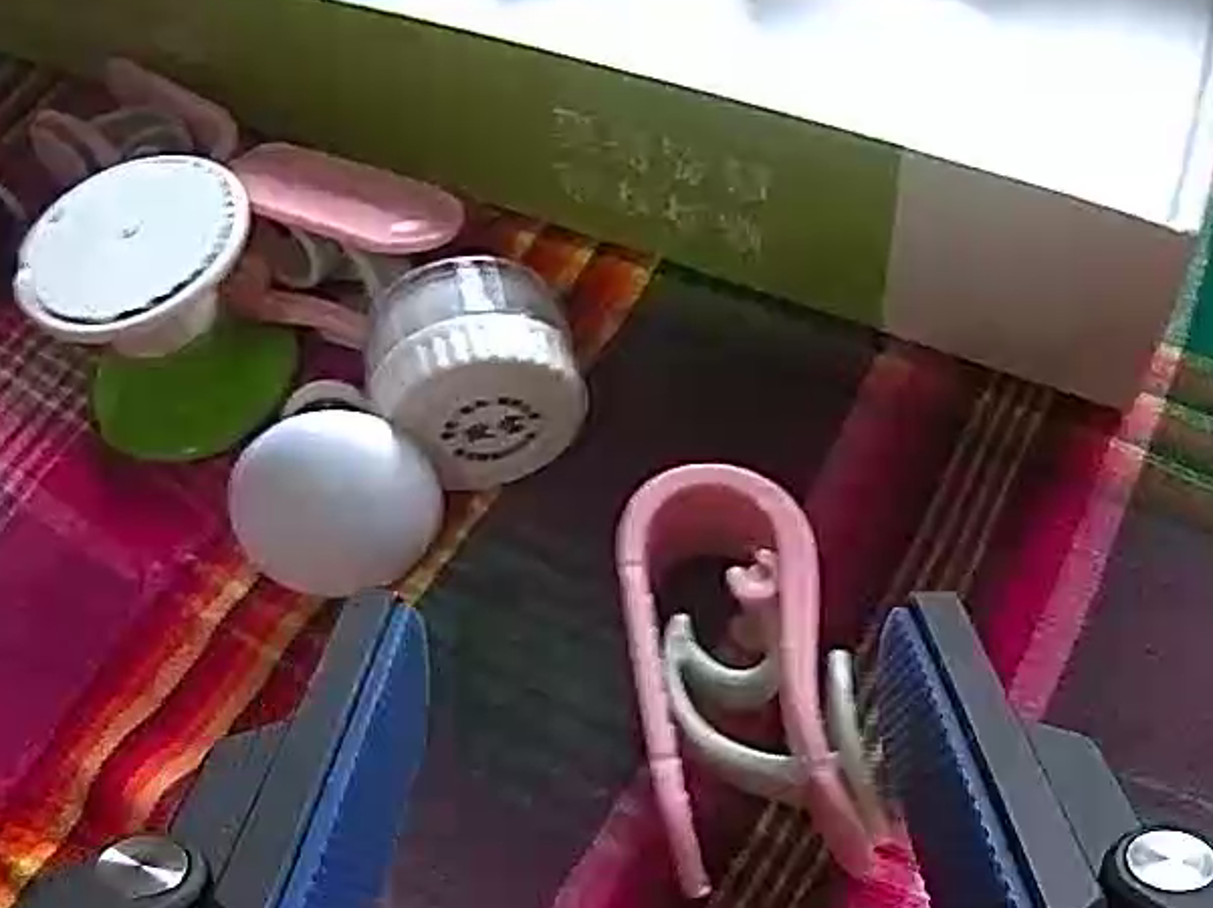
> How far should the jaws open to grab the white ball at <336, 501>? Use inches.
Approx. 0.9 inches
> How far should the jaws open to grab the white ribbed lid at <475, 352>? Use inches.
Approx. 0.9 inches
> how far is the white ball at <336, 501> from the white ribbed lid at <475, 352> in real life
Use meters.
Approx. 0.024 meters
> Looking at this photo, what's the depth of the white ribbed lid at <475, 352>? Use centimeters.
Approx. 14.7 centimeters
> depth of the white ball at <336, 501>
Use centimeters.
Approx. 14.2 centimeters
